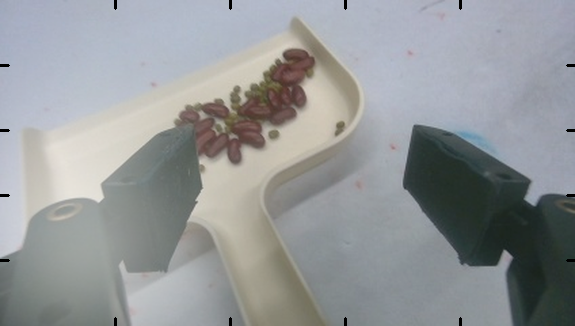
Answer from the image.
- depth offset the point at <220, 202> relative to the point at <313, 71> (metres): -0.035
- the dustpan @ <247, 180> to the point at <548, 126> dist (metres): 0.162
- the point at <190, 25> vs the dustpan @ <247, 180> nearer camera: dustpan @ <247, 180>
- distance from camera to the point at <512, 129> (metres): 0.156
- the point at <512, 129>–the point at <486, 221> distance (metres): 0.120
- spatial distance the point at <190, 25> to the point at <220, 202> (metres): 0.149
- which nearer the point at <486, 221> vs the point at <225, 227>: point at <486, 221>
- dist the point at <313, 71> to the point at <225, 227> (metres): 0.109
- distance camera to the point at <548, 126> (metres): 0.155
